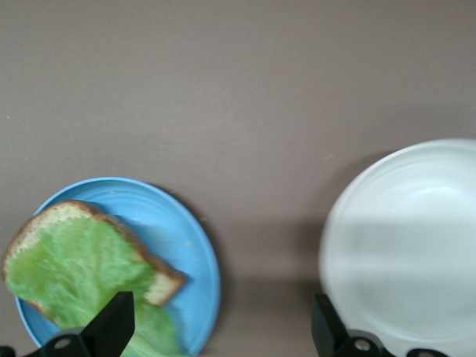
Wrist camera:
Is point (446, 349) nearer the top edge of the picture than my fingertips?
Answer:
No.
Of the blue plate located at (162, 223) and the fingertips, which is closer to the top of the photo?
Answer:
The blue plate located at (162, 223) is closer to the top edge than the fingertips.
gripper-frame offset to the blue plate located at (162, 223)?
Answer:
7cm to the left, 1cm up and 13cm forward to reach the blue plate.
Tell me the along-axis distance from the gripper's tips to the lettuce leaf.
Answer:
Around 9cm to go.
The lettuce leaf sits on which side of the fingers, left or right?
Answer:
Looks like left.
